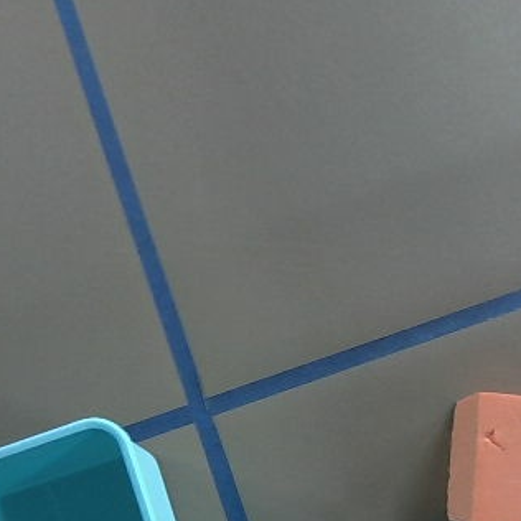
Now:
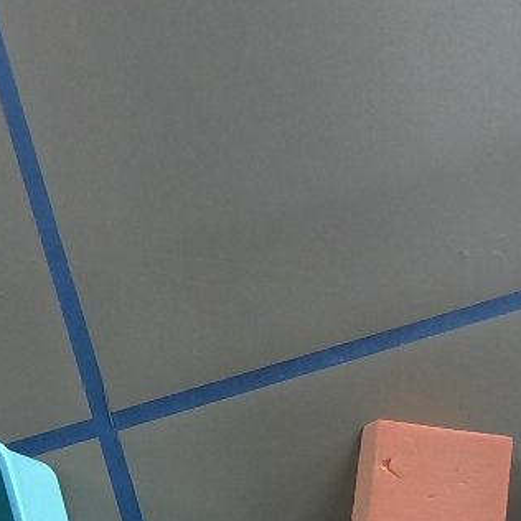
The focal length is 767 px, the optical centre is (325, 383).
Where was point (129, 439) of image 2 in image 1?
[224, 424]
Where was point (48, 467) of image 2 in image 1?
[150, 454]
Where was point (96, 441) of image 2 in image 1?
[192, 427]
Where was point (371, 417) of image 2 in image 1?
[465, 392]
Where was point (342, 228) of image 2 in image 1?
[424, 204]
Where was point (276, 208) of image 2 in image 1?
[357, 188]
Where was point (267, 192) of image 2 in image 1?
[348, 172]
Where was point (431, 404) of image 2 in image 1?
out of view
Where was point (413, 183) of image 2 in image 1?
[493, 156]
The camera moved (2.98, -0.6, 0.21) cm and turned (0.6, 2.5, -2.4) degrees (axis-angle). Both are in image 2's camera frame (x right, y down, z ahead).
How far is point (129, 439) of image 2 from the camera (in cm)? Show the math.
Same point in image 1: (224, 424)
Lens distortion: small
Corrected for the turn = (224, 424) rotated by (-0.6, -2.5, 2.4) degrees = (188, 427)
Parallax in x = 188 - 129 = 59 px
Pixels from centre = 188 - 325 = -137 px
Depth = (focal length · move right - pixels from centre · move ahead) / parallax = (767 · 2.98 - (-137) · 0.21) / 59 = (2285.66 - (-28.77)) / 59 = 2314.43 / 59 = 39.2 cm
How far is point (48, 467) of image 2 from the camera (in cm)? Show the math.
Same point in image 1: (150, 454)
Lens distortion: small
Corrected for the turn = (150, 454) rotated by (-0.6, -2.5, 2.4) degrees = (111, 455)
Parallax in x = 111 - 48 = 63 px
Pixels from centre = 111 - 325 = -214 px
Depth = (focal length · move right - pixels from centre · move ahead) / parallax = (767 · 2.98 - (-214) · 0.21) / 63 = (2285.66 - (-44.94)) / 63 = 2330.6 / 63 = 37.0 cm
